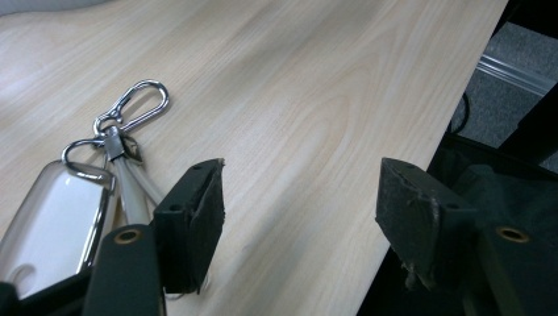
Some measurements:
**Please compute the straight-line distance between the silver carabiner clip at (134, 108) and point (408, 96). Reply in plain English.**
Around 0.174 m.

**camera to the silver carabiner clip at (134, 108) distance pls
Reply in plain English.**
0.173 m from the camera.

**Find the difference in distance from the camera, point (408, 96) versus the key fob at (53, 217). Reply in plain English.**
It's 0.056 m farther away.

